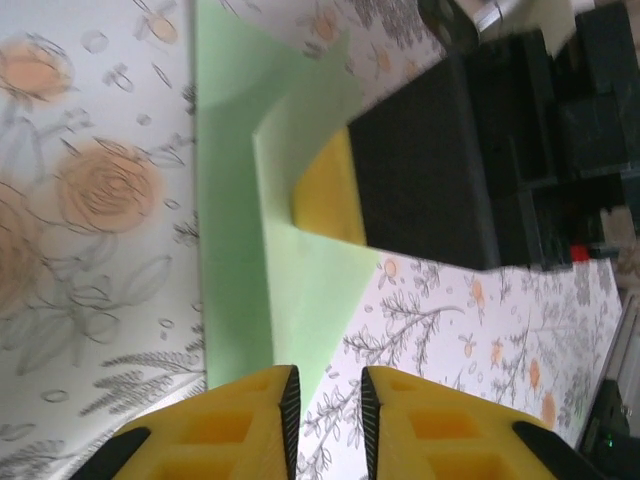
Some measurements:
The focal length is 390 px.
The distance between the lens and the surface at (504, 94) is 108 millimeters.
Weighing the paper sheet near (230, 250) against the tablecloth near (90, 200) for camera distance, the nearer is the tablecloth.
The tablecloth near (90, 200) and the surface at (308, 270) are 87 millimeters apart.
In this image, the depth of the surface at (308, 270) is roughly 171 millimeters.
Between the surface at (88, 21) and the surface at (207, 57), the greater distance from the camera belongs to the surface at (207, 57).
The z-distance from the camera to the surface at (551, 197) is 115 millimeters.
